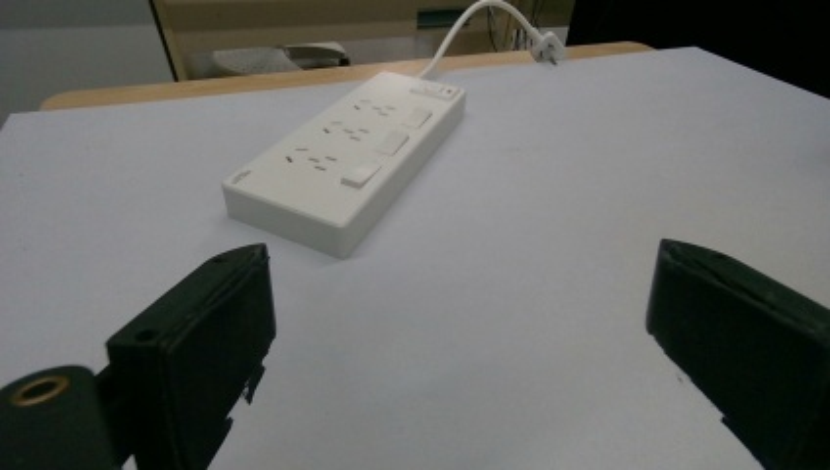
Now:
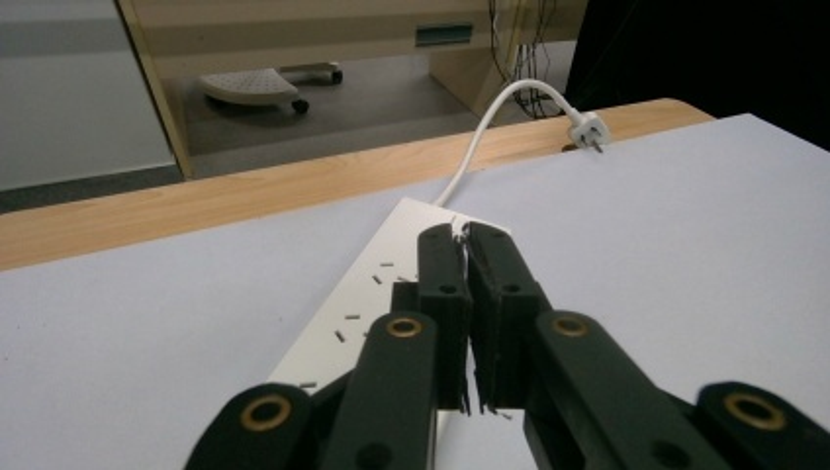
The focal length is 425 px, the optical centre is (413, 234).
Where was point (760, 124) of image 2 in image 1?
[702, 53]
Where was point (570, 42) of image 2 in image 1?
[563, 27]
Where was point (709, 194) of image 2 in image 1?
[641, 91]
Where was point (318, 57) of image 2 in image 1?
[324, 36]
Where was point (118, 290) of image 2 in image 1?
[165, 121]
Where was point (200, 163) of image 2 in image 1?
hidden
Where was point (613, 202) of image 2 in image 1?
[558, 92]
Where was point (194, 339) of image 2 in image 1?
[222, 146]
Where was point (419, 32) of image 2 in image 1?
[420, 14]
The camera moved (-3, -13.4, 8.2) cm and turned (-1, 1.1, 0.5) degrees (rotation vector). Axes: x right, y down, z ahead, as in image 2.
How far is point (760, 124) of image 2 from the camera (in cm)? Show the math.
Match in image 1: (702, 53)
Lens distortion: small
Corrected for the turn = (702, 53) rotated by (1, -1.1, -0.5) degrees = (691, 44)
Parallax in y = 44 - 124 = -80 px
Pixels from centre = 44 - 234 = -190 px
Depth = (focal length · move down - pixels from centre · move ahead) / parallax = (425 · (-13.4) - (-190) · 8.2) / (-80) = (-5695 - (-1558)) / (-80) = -4137 / (-80) = 51.7 cm
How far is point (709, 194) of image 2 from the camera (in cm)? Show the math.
Match in image 1: (641, 91)
Lens distortion: small
Corrected for the turn = (641, 91) rotated by (1, -1.1, -0.5) degrees = (631, 82)
Parallax in y = 82 - 194 = -112 px
Pixels from centre = 82 - 234 = -152 px
Depth = (focal length · move down - pixels from centre · move ahead) / parallax = (425 · (-13.4) - (-152) · 8.2) / (-112) = (-5695 - (-1246.4)) / (-112) = -4448.6 / (-112) = 39.7 cm
